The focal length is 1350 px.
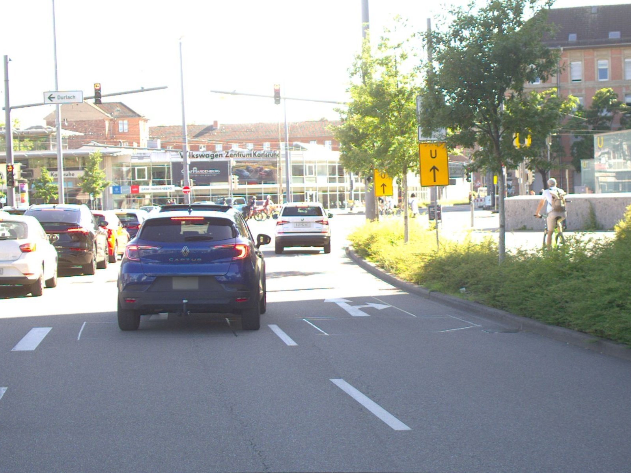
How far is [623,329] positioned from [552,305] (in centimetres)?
280

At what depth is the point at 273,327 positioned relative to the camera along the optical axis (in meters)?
17.5

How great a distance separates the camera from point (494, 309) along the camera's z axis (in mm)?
19034

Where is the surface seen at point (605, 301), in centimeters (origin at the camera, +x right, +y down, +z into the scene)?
(313, 69, 1457)

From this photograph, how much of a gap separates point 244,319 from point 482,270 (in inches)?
271

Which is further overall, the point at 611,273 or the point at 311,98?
the point at 311,98

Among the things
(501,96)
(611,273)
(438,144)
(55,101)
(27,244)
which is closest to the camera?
(611,273)

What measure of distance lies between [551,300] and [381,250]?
764 inches

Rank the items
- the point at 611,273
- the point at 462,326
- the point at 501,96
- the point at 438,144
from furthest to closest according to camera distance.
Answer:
the point at 438,144, the point at 501,96, the point at 462,326, the point at 611,273

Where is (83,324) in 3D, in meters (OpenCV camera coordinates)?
(-3.08, 1.16, 17.94)

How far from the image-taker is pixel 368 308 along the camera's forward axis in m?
20.2

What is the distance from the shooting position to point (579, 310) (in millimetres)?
15123

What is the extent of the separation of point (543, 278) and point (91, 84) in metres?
36.8

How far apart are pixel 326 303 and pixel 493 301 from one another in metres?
2.82

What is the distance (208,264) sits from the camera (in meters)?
16.3

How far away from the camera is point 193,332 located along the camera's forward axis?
1690cm

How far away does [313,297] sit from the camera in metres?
23.2

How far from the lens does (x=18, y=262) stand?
23.4m

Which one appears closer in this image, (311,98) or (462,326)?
(462,326)

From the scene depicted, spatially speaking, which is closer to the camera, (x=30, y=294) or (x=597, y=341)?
(x=597, y=341)

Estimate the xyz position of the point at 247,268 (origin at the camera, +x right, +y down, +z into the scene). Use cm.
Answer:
(-82, 38, 1637)

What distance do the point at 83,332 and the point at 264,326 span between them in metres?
2.30

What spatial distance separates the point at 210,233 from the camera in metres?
16.5
